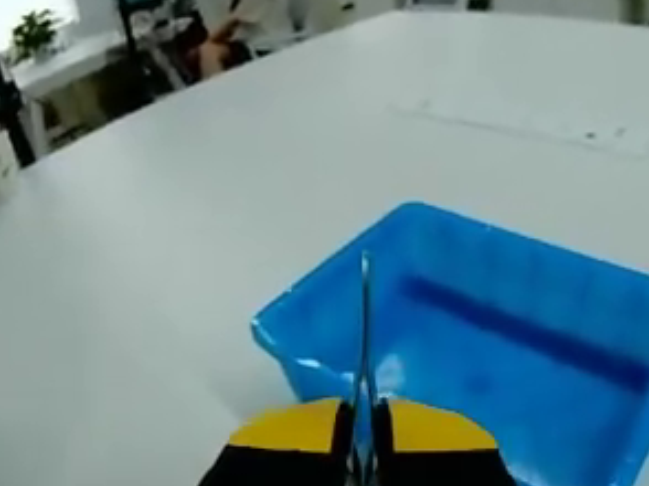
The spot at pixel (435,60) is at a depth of 26 inches.
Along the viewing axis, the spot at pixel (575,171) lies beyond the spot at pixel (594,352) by 6 inches.
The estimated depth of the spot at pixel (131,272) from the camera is 14 inches.
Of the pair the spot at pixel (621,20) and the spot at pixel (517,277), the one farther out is the spot at pixel (621,20).
